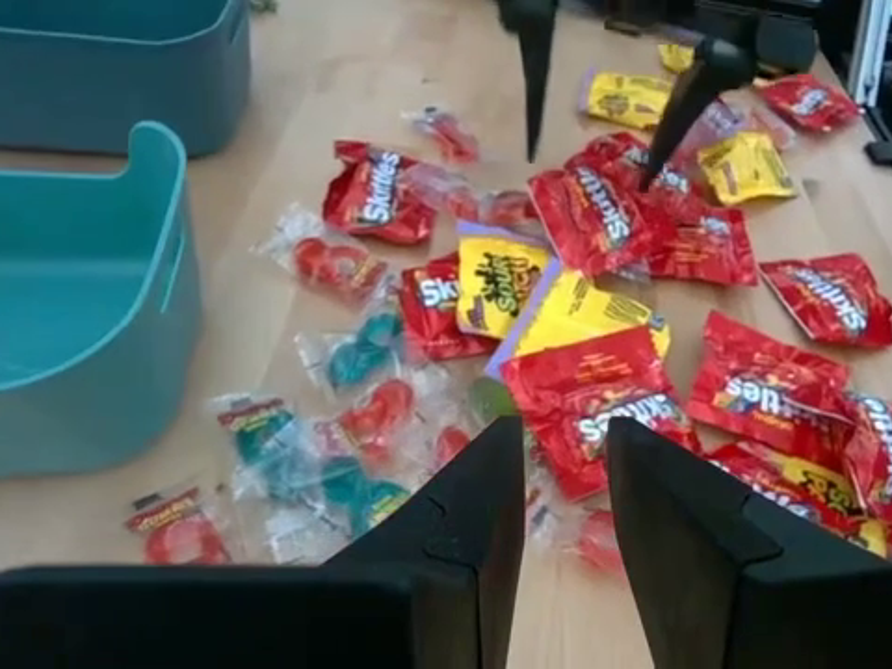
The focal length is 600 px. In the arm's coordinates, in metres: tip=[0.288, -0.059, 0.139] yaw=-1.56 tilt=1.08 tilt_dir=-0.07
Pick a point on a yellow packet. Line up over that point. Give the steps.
Yellow packet: pixel (504, 257)
Spot straight below the gripper: (486, 658)
Error right in the picture ≈ -0.001 m
Error up in the picture ≈ 0.194 m
Picture right, in the arm's axes = (cos(yaw), sin(yaw)) = (cos(-1.56), sin(-1.56)) = (0.011, -1.000)
Picture up, in the arm's axes = (-sin(yaw), cos(yaw)) = (1.000, 0.011)
Move = error right * picture right + error up * picture up = -0.001 * (0.011, -1.000) + 0.194 * (1.000, 0.011) = (0.194, 0.003) m
Goal = tip + move = (0.288, -0.059) + (0.194, 0.003) = (0.482, -0.056) m
Distance to move = sqrt(0.194^2 + 0.003^2) = 0.194 m
Lined up already (within 0.02 m)? 0.194 >= 0.02, so no
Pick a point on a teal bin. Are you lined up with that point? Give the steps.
Teal bin: pixel (58, 253)
Spot straight below the gripper: (486, 658)
Error right in the picture ≈ -0.222 m
Error up in the picture ≈ 0.169 m
Picture right, in the arm's axes = (cos(yaw), sin(yaw)) = (cos(-1.56), sin(-1.56)) = (0.011, -1.000)
Picture up, in the arm's axes = (-sin(yaw), cos(yaw)) = (1.000, 0.011)
Move = error right * picture right + error up * picture up = -0.222 * (0.011, -1.000) + 0.169 * (1.000, 0.011) = (0.167, 0.224) m
Goal = tip + move = (0.288, -0.059) + (0.167, 0.224) = (0.455, 0.165) m
Distance to move = sqrt(0.167^2 + 0.224^2) = 0.279 m
Lined up (within 0.02 m)? 0.279 >= 0.02, so no
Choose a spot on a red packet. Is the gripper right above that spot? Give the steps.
Red packet: pixel (826, 287)
Spot straight below the gripper: (486, 658)
Error right in the picture ≈ 0.194 m
Error up in the picture ≈ 0.207 m
Picture right, in the arm's axes = (cos(yaw), sin(yaw)) = (cos(-1.56), sin(-1.56)) = (0.011, -1.000)
Picture up, in the arm's axes = (-sin(yaw), cos(yaw)) = (1.000, 0.011)
Move = error right * picture right + error up * picture up = 0.194 * (0.011, -1.000) + 0.207 * (1.000, 0.011) = (0.209, -0.192) m
Goal = tip + move = (0.288, -0.059) + (0.209, -0.192) = (0.497, -0.251) m
Distance to move = sqrt(0.209^2 + (-0.192)^2) = 0.284 m
Lined up (within 0.02 m)? 0.284 >= 0.02, so no
